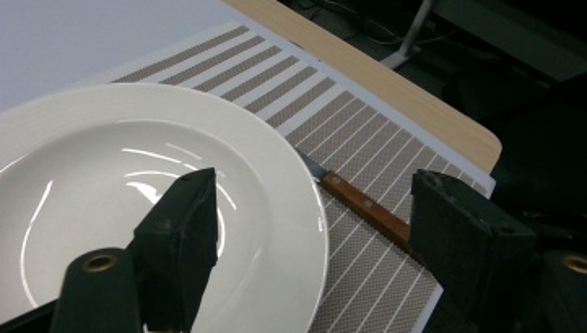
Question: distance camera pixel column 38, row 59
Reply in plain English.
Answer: The z-distance from the camera to pixel column 38, row 59 is 0.9 feet.

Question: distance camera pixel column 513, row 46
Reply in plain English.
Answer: The z-distance from the camera to pixel column 513, row 46 is 4.5 feet.

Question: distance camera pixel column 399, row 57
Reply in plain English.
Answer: The z-distance from the camera to pixel column 399, row 57 is 5.3 feet.

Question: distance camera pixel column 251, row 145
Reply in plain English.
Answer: The z-distance from the camera to pixel column 251, row 145 is 0.8 feet.

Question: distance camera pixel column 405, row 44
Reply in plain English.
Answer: The z-distance from the camera to pixel column 405, row 44 is 5.3 feet.

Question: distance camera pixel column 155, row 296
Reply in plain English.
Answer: The z-distance from the camera to pixel column 155, row 296 is 0.2 feet.

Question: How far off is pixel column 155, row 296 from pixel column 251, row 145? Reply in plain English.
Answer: In the real scene, pixel column 251, row 145 and pixel column 155, row 296 are separated by 0.6 feet, point to point.

